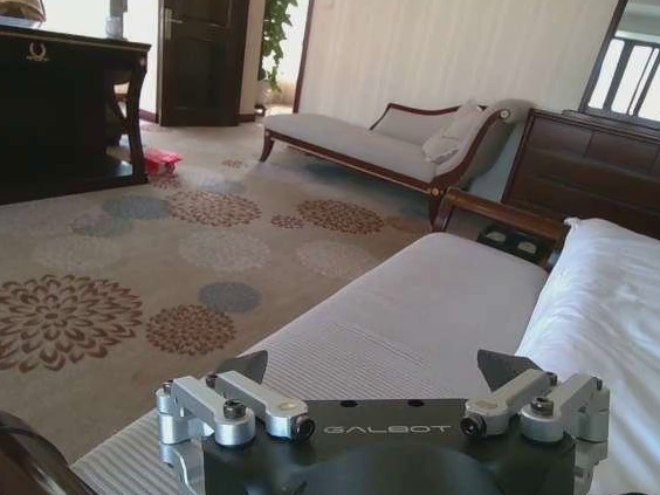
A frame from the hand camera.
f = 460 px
the spot at pixel (123,258) camera depth: 2.02 meters
nearer to lens (the spot at pixel (94,119) / the spot at pixel (418,129)): The spot at pixel (94,119)
measured depth of the spot at pixel (398,75): 3.77 meters
